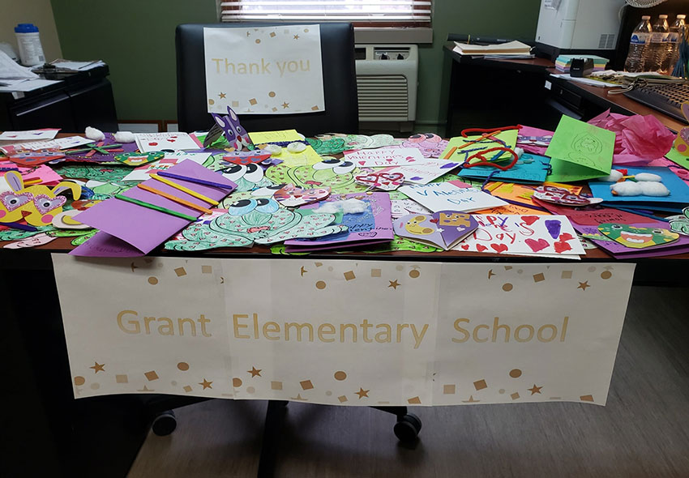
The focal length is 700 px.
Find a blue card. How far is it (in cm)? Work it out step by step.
Pixel: (515, 172)
Edges: (457, 175), (549, 167)
Apparent span = √((549 − 457)² + (175 − 167)²) = 92 px
True span ≈ 17.8 cm
Depth = focal length × true span ÷ apparent span = 700 × 17.8 ÷ 92 = 135.4 cm
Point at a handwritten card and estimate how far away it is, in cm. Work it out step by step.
Pixel: (522, 235)
Edges: (455, 246), (577, 238)
Apparent span = √((577 − 455)² + (246 − 238)²) = 122 px
True span ≈ 18.9 cm
Depth = focal length × true span ÷ apparent span = 700 × 18.9 ÷ 122 = 108.4 cm
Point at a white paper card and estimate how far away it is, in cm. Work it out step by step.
Pixel: (263, 69)
Edges: (205, 67), (322, 72)
Apparent span = √((322 − 205)² + (72 − 67)²) = 117 px
True span ≈ 29.6 cm
Depth = focal length × true span ÷ apparent span = 700 × 29.6 ÷ 117 = 177.1 cm
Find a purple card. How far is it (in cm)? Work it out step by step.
Pixel: (146, 218)
Edges: (71, 252), (227, 179)
Apparent span = √((227 − 71)² + (252 − 179)²) = 172 px
True span ≈ 26.8 cm
Depth = focal length × true span ÷ apparent span = 700 × 26.8 ÷ 172 = 109.1 cm
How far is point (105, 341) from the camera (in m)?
1.132
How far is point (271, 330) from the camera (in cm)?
111.1
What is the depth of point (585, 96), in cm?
215.1
